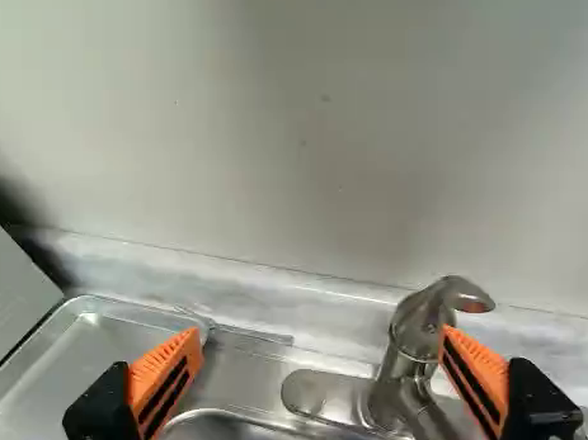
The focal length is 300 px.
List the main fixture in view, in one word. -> Faucet
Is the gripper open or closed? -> It is open
Of pixel (370, 75) and pixel (79, 278), which is a longer way from the camera? -> pixel (79, 278)
depth from camera for the faucet near (412, 346) -> 8.4 in
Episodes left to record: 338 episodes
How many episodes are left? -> 338 episodes
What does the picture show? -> Two orange and black gripper fingers are held over a metal sink with a faucet, in front of a plain pale wall.
